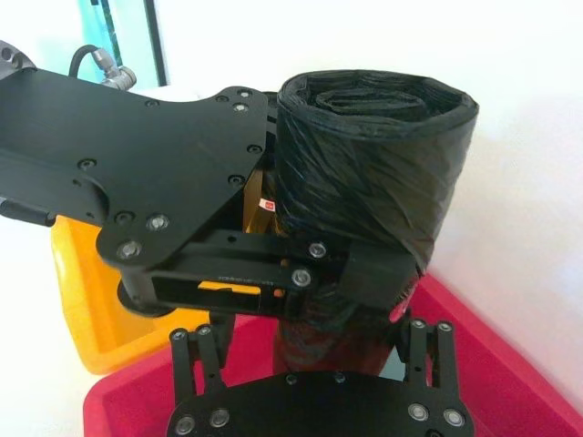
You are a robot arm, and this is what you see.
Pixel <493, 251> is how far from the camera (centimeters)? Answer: 24.1 cm
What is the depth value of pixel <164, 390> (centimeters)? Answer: 22.9 cm
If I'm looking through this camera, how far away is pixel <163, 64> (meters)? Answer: 0.834 m
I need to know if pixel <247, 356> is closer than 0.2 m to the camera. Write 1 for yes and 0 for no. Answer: 0
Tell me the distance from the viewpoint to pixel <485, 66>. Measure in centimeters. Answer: 20.8 cm
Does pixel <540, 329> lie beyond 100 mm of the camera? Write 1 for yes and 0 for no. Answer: 1
